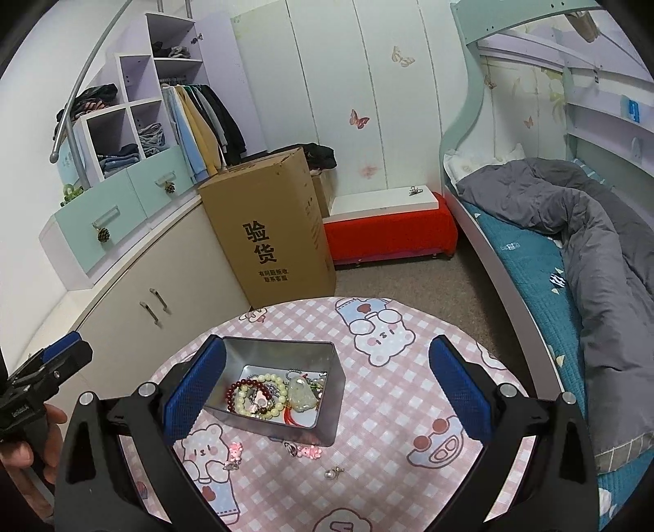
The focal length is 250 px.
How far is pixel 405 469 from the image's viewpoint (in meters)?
0.172

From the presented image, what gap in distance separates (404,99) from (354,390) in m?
1.574

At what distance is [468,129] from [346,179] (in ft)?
2.938

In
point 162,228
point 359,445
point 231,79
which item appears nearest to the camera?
point 359,445

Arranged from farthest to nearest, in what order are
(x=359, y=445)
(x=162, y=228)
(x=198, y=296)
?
(x=198, y=296) → (x=162, y=228) → (x=359, y=445)

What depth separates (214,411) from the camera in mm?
211

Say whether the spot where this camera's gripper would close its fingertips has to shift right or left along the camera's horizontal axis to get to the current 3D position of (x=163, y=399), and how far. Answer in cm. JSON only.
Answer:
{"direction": "left", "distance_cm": 5.4}

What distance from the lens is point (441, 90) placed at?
114.8cm

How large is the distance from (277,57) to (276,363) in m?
1.664

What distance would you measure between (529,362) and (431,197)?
1071 millimetres

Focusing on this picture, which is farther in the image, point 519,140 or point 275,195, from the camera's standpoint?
point 519,140

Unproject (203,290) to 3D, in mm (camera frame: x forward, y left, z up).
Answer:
(1034, 548, -109)

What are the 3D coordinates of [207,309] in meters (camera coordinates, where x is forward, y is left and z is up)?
(1.047, 0.539, -0.198)

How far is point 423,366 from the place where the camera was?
10.25 inches

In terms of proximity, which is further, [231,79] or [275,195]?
[231,79]

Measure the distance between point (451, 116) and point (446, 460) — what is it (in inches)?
66.53

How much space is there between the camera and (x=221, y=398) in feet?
0.864

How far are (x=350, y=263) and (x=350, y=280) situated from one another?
0.157m

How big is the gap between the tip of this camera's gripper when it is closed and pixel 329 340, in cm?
20.9

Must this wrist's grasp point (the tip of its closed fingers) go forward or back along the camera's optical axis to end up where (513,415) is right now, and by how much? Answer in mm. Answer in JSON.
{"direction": "back", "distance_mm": 81}

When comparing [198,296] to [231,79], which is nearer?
[198,296]

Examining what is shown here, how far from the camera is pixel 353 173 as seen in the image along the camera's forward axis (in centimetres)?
157.5

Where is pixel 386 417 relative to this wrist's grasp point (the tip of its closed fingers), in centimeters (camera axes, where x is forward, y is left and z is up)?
(9.6, -6.2, -12.2)

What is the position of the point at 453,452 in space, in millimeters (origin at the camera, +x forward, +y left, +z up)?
(170, -123, -180)

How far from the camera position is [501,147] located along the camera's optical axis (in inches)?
49.56

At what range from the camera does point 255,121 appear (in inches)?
53.19

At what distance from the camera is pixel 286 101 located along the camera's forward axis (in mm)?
1327
